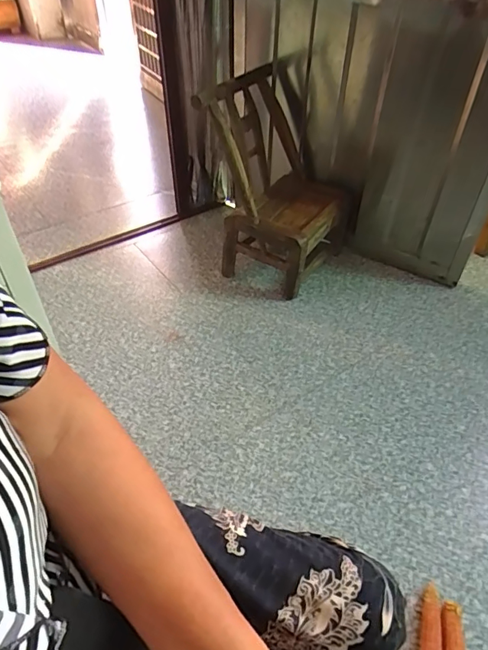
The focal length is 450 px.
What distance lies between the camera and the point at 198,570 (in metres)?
0.297

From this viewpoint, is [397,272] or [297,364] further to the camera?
[397,272]

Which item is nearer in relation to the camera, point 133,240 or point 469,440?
point 469,440

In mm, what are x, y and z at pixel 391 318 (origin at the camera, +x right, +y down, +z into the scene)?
(413, -17, 1268)

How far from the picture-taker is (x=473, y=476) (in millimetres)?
943

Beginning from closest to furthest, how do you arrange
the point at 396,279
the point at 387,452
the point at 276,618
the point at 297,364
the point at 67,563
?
the point at 67,563
the point at 276,618
the point at 387,452
the point at 297,364
the point at 396,279

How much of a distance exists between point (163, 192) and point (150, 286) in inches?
20.48

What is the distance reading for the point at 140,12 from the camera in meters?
1.941

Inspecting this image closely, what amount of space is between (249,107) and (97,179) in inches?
33.95

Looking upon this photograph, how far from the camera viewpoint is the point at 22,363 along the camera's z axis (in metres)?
0.254

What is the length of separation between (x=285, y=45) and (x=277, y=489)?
98.9 cm

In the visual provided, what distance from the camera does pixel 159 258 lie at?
1420 millimetres

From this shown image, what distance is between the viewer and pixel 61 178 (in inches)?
68.90

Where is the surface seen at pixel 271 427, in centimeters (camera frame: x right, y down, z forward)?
(6.1, 22.6, 100.3)

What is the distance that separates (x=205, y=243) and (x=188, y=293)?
222 millimetres

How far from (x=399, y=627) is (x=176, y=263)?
45.88 inches

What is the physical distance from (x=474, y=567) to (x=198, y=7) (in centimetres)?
134.4

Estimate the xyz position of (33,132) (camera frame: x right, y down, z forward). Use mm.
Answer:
(-947, -867, 2045)

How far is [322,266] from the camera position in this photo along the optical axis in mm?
1380

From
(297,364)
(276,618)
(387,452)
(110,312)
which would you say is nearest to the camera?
(276,618)

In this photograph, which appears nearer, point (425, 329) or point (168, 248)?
point (425, 329)

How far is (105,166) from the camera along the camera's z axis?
1.904 m

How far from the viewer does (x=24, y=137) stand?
6.671 feet
